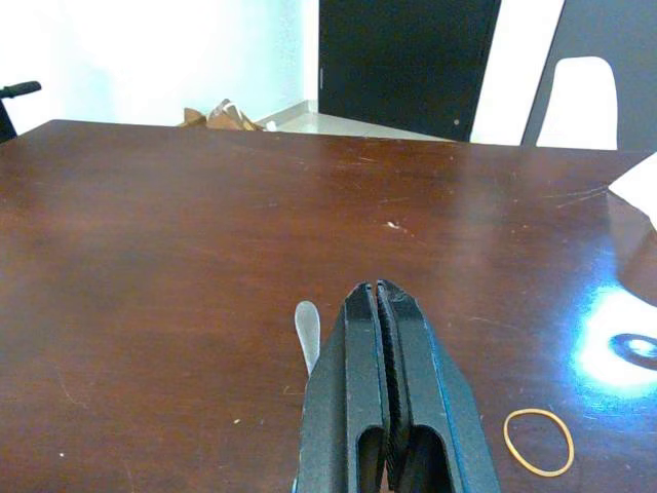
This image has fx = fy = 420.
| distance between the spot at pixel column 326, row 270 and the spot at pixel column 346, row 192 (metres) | 0.15 |
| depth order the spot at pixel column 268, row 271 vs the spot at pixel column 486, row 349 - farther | spot at pixel column 268, row 271 |
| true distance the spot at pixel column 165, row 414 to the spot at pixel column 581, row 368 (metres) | 0.27 |
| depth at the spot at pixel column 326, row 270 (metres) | 0.35 |
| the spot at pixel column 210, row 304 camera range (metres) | 0.32 |
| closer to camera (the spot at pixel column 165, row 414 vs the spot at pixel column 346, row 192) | spot at pixel column 165, row 414 |
